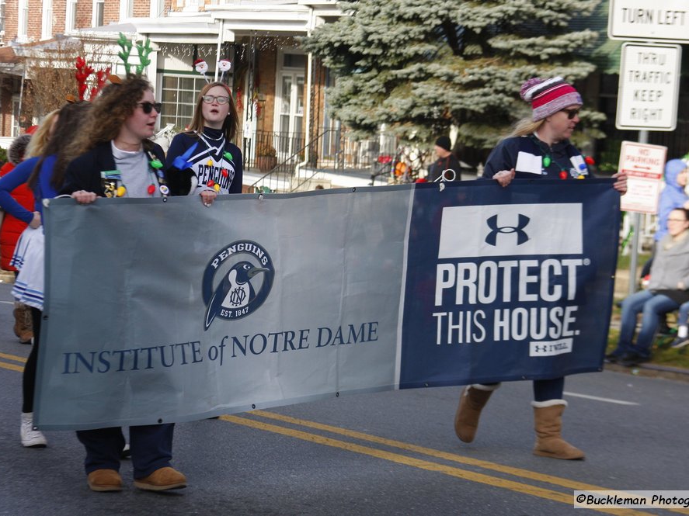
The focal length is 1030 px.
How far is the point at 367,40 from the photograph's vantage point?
59.7ft

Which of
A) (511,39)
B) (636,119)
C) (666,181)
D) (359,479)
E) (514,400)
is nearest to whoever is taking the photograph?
(359,479)

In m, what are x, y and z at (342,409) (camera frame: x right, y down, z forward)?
(-0.02, 1.12, 7.63)

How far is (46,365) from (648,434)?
14.9 feet

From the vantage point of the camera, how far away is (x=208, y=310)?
17.3 feet

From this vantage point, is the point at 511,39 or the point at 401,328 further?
the point at 511,39

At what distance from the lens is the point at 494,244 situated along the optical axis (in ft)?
20.0

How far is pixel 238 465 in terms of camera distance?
599 centimetres

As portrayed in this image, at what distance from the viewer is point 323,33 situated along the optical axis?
1891 cm

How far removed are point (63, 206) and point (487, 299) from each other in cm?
253

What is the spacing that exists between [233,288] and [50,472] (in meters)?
1.54

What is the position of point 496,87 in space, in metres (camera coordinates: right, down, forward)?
(2.48, -2.78, 16.83)

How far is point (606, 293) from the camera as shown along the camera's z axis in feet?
21.3

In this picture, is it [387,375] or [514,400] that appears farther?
[514,400]

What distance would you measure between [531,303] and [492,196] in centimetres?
71

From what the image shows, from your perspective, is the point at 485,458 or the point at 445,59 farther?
the point at 445,59

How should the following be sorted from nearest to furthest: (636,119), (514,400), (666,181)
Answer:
(514,400), (636,119), (666,181)

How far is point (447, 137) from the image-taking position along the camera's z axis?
14.8 m

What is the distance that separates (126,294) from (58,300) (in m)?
0.34

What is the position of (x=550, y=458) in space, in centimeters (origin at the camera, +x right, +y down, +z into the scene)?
(126, 123, 633)

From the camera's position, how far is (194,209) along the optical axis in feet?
17.2

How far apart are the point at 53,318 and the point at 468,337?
2436mm

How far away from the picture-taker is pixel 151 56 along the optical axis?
95.3 ft
